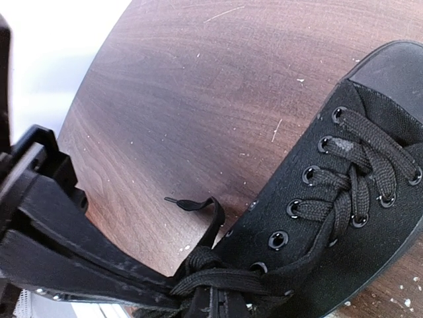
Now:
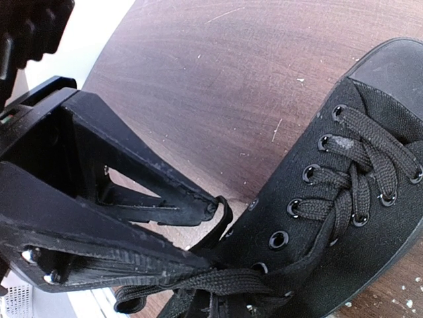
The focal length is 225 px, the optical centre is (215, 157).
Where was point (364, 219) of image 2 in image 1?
[363, 220]
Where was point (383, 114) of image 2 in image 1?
[383, 117]
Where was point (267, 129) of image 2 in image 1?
[267, 129]
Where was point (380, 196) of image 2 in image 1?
[379, 197]
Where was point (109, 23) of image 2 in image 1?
[107, 21]
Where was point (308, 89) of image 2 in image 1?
[308, 89]
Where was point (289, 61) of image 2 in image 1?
[288, 62]
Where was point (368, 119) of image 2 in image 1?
[368, 122]
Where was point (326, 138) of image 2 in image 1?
[326, 139]
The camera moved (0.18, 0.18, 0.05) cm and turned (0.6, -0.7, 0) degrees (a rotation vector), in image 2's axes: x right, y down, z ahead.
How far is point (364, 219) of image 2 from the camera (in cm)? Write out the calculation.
Same point in image 1: (363, 220)
Lens distortion: too large to triangulate
Depth ~ 8.0 cm
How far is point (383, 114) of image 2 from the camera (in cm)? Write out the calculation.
Same point in image 1: (383, 117)
Lens distortion: too large to triangulate
Depth ~ 7.9 cm
